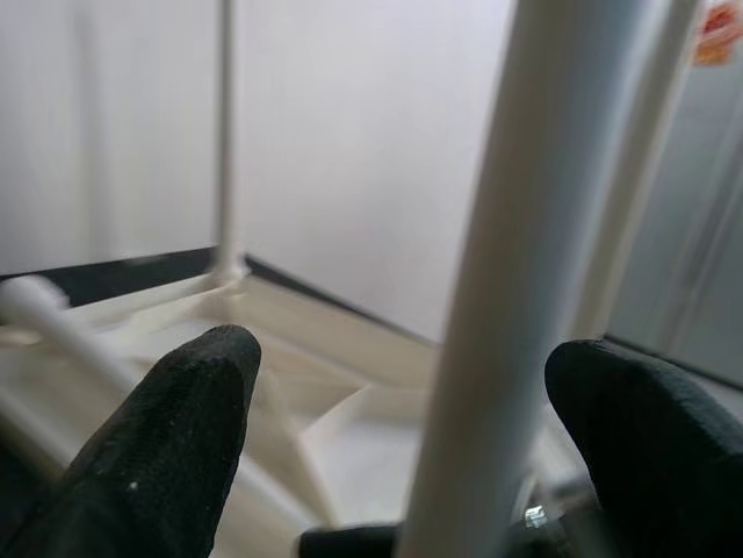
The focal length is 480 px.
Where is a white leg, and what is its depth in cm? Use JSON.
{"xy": [523, 255], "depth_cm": 9.0}
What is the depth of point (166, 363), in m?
0.076
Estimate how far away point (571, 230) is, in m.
0.090
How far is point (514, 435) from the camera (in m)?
0.099
